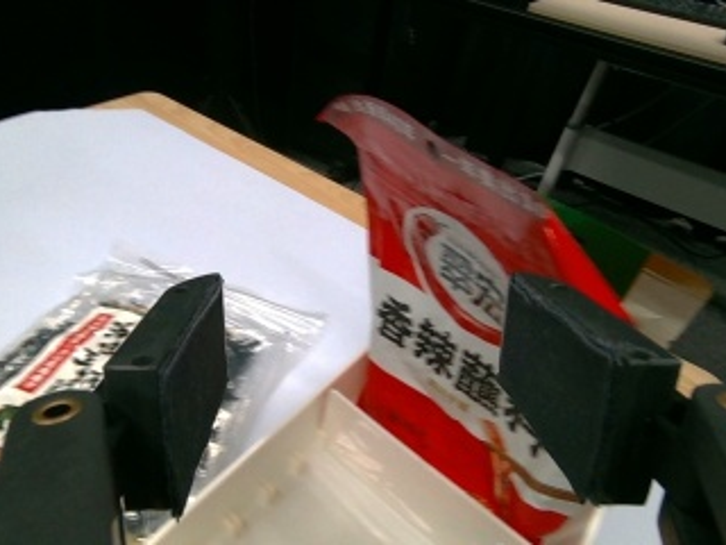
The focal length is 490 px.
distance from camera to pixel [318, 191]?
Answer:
57.9 centimetres
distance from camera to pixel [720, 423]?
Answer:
6.3 centimetres
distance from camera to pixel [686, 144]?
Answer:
169.6 centimetres
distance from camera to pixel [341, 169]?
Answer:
186.3 centimetres
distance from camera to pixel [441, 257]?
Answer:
22.7 centimetres
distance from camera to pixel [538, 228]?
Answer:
15.8 centimetres
